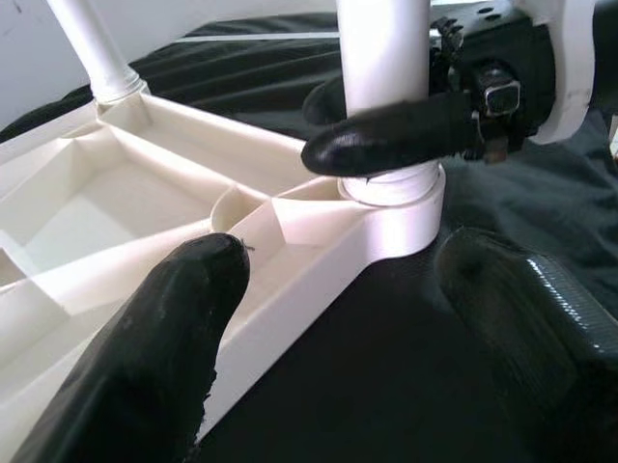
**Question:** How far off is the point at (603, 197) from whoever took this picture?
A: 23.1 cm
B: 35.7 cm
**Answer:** A

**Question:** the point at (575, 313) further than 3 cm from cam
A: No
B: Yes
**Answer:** B

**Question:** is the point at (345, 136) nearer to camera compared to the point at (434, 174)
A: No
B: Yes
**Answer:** B

